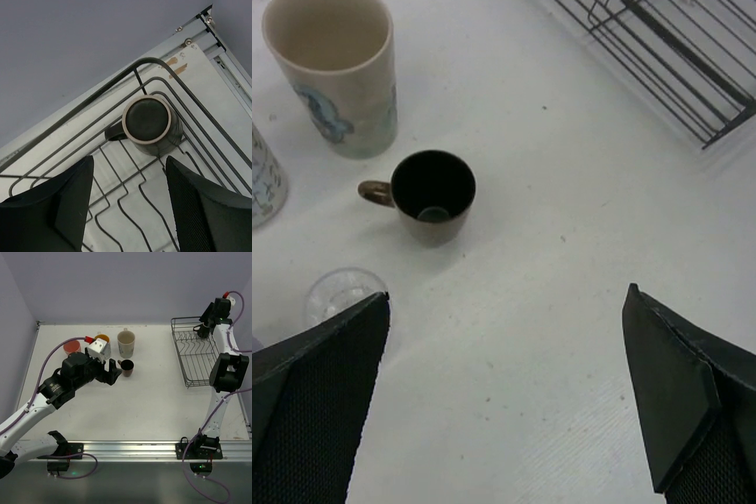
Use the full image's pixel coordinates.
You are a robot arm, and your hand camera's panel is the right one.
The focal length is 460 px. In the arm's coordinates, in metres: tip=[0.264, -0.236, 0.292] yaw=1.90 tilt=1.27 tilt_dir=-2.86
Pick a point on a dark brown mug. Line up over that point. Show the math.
Dark brown mug: at (432, 193)
Going straight down, the gripper lands at: (469, 403)
Offset right in the image ≈ -0.044 m
Offset up in the image ≈ 0.180 m
Image right, in the arm's axes = (cos(yaw), sin(yaw)) = (cos(1.90), sin(1.90)) = (-0.323, 0.946)
Image up, in the arm's axes = (-sin(yaw), cos(yaw)) = (-0.946, -0.323)
Move = offset right × image right + offset up × image up = -0.044 × (-0.323, 0.946) + 0.180 × (-0.946, -0.323) = (-0.156, -0.100) m
Goal = tip + move = (0.264, -0.236) + (-0.156, -0.100) = (0.108, -0.336) m
Distance to move = √((-0.156)² + (-0.100)²) = 0.185 m
Already lined up (within 0.02 m)? 0.185 ≥ 0.02, so no
